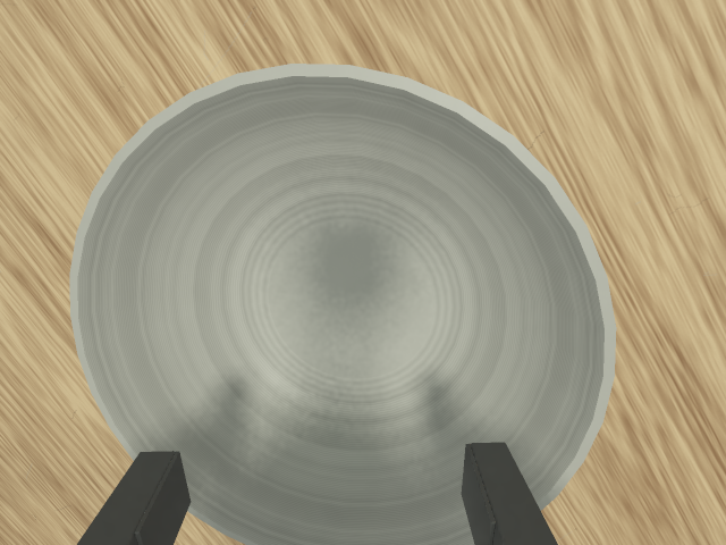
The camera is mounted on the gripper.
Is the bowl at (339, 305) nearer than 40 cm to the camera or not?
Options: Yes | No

Yes

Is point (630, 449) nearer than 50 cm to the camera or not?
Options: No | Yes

Yes

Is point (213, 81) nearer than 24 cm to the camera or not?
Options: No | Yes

Yes

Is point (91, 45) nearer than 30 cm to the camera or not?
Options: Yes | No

Yes

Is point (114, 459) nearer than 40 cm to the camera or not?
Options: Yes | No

Yes

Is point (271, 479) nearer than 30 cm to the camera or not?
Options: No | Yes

Yes

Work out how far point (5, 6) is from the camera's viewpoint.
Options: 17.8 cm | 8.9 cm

17.8 cm

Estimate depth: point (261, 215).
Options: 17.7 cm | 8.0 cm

17.7 cm

